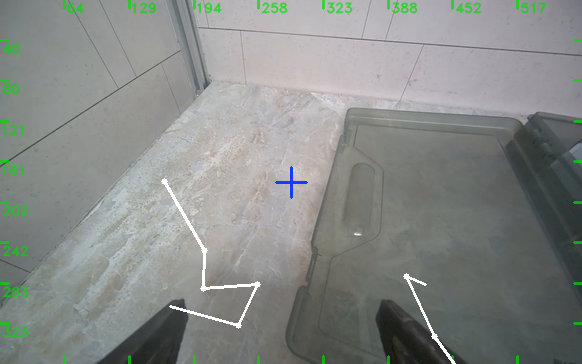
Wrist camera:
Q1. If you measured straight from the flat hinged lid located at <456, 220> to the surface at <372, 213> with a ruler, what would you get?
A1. Around 3.2 inches, point to point.

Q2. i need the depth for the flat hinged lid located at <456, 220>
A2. The flat hinged lid located at <456, 220> sits about 7.8 inches away.

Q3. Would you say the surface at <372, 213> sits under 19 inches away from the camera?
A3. Yes.

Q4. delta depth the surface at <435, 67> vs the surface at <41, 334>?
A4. Just about 7.5 inches.

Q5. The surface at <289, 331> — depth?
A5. Somewhere near 5.7 inches.

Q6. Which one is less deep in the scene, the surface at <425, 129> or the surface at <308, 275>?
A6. The surface at <308, 275> sits closer.

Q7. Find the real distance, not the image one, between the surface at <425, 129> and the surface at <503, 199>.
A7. Roughly 5.1 inches in a straight line.

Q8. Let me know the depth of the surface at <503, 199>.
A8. Somewhere near 8.4 inches.

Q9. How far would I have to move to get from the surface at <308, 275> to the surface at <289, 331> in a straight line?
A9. I get 1.6 inches.

